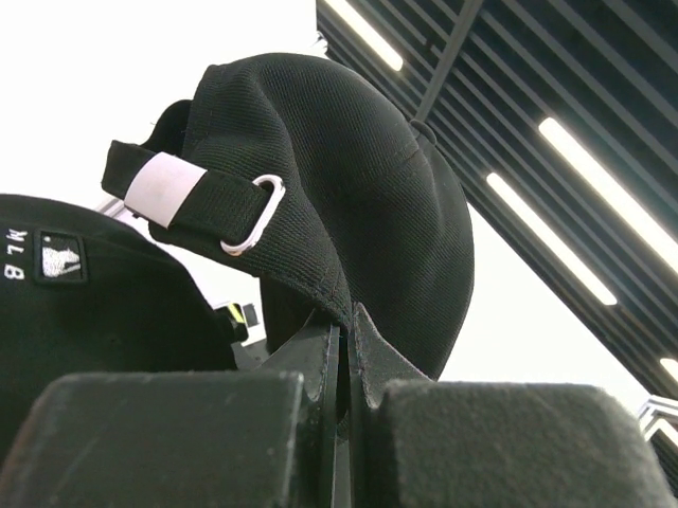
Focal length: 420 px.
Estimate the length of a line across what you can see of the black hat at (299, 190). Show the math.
Actual size ≈ 13.7 cm
Endpoints: (196, 93), (455, 337)
Size in pixels = sqrt((455 - 196)^2 + (337 - 93)^2) = 356 px
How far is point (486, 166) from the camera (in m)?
2.806
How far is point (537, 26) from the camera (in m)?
1.731
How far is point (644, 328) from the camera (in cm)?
263.7
